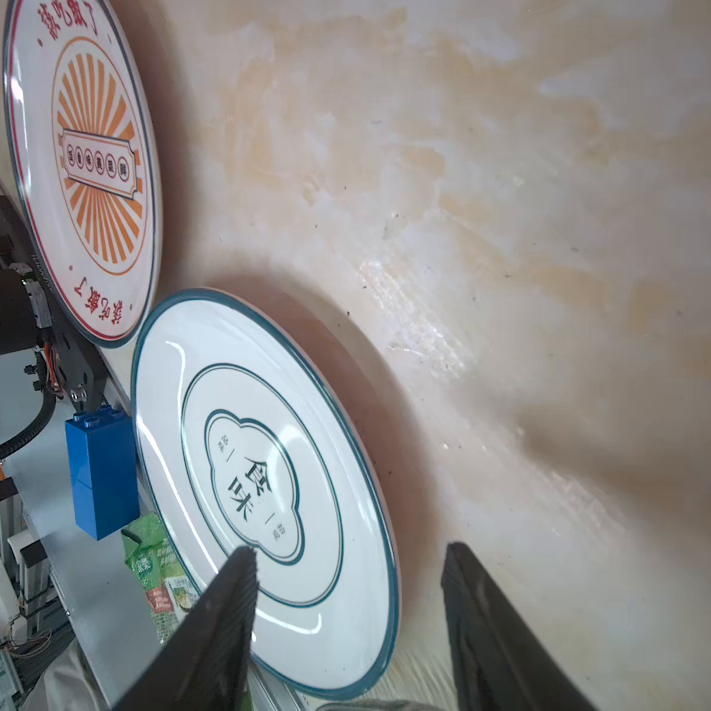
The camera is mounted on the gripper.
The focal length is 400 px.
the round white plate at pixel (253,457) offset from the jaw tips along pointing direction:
8.8 cm
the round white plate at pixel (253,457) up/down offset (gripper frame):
down 4.8 cm
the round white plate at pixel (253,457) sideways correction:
left 4.4 cm
